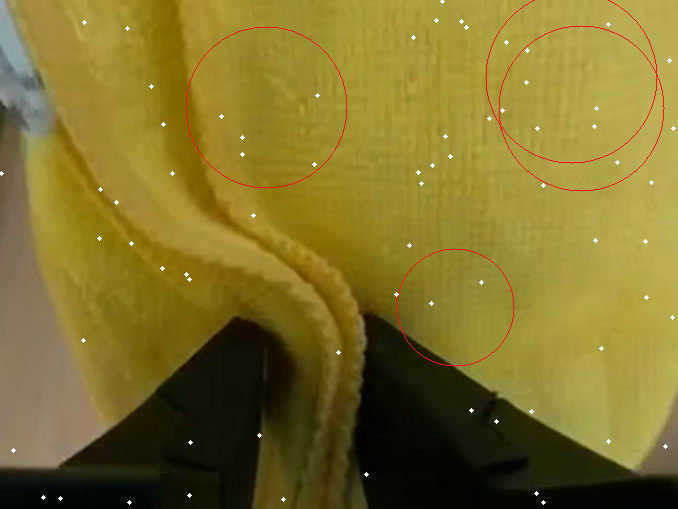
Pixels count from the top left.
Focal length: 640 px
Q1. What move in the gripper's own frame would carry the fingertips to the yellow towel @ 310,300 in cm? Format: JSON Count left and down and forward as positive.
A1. {"left_cm": 0.2, "down_cm": -1.7, "forward_cm": -1.7}

